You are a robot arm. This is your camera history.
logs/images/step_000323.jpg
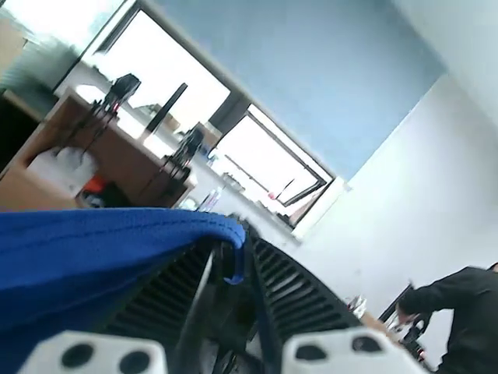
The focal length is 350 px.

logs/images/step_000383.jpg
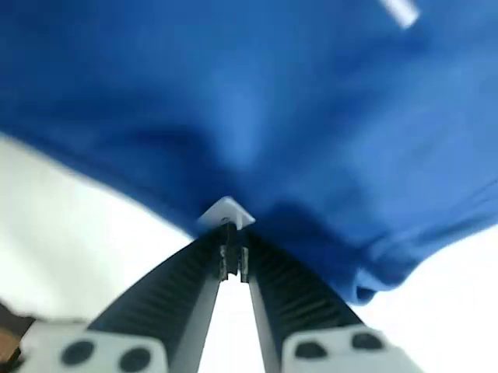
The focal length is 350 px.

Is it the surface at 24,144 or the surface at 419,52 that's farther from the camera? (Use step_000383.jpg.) the surface at 24,144
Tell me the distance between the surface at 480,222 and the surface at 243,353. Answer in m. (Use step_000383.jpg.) 0.17 m
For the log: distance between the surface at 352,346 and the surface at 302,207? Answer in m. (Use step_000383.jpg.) 0.08 m
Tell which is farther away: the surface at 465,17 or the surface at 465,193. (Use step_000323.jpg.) the surface at 465,193
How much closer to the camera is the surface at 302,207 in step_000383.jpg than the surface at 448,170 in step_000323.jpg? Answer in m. 2.49 m
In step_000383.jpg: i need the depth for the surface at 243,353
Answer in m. 0.23 m
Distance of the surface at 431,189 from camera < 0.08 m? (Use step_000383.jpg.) no
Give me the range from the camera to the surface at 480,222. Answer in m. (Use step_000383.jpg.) 0.14 m
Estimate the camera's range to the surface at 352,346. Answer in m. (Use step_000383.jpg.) 0.08 m
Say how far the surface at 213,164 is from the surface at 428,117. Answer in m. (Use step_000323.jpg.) 1.59 m
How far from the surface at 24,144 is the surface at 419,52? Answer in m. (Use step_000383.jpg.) 0.16 m
